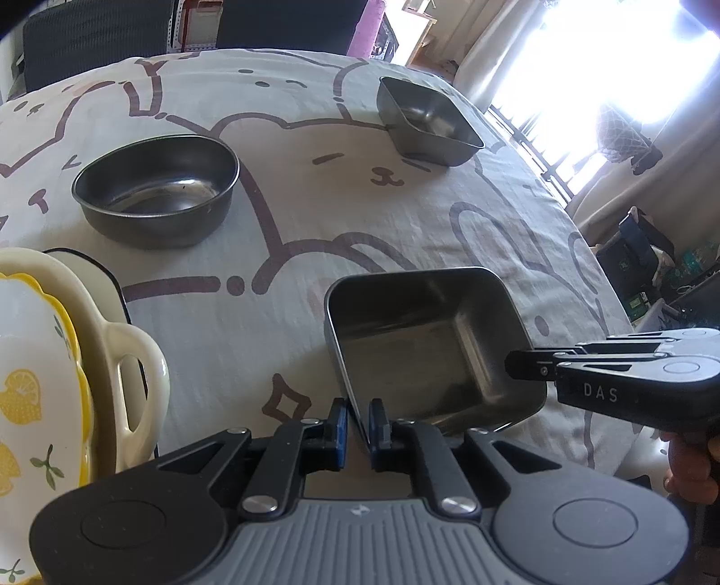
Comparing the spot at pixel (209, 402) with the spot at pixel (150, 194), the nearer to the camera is the spot at pixel (209, 402).
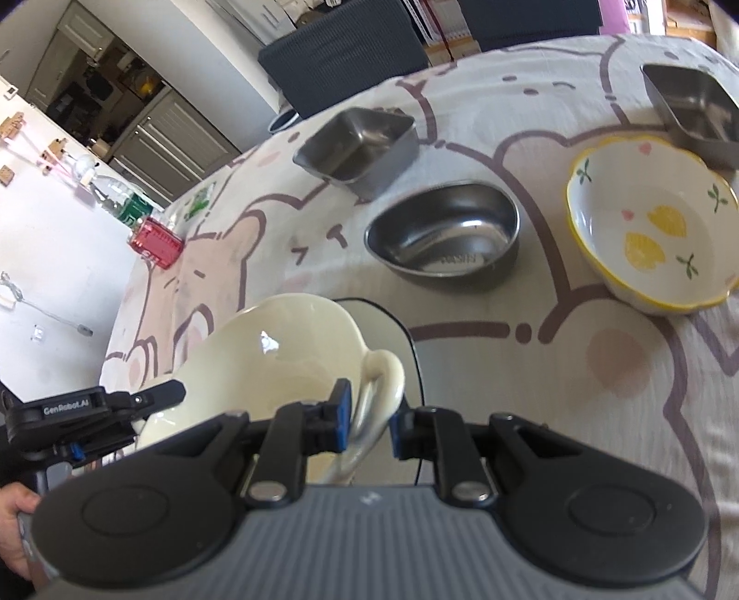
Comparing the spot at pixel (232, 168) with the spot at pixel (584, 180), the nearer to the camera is the spot at pixel (584, 180).
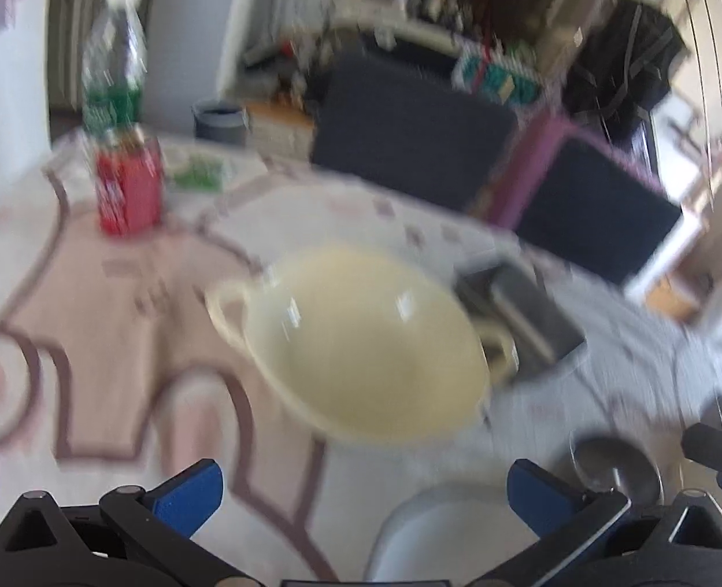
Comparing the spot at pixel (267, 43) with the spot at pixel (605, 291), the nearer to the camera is the spot at pixel (605, 291).
